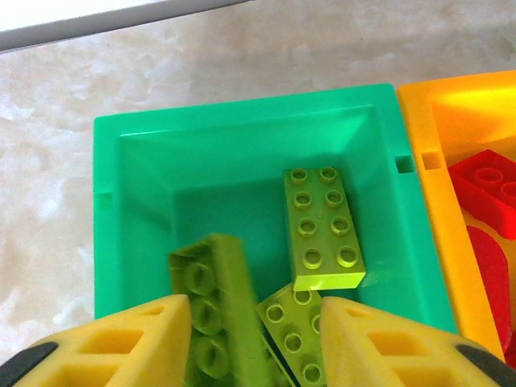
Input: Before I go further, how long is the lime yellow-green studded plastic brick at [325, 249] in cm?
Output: 6.1
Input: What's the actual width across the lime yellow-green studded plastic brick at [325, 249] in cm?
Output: 3.2
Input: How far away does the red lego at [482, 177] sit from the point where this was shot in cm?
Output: 18.1
